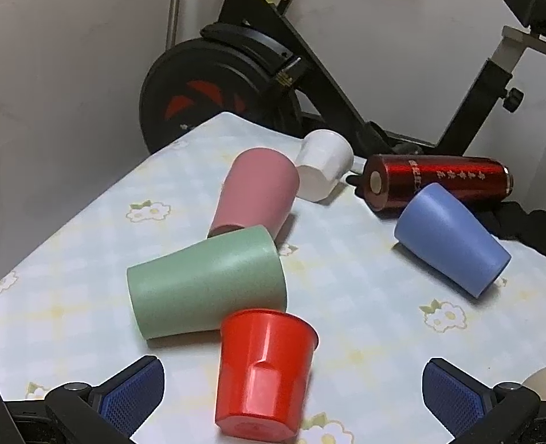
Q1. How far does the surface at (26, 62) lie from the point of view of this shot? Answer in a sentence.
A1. The surface at (26, 62) sits 0.756 m from the camera.

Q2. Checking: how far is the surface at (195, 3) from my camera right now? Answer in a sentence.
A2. The surface at (195, 3) is at a depth of 1.150 m.

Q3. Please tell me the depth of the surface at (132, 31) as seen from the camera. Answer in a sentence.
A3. The surface at (132, 31) lies at roughly 1.029 m from the camera.

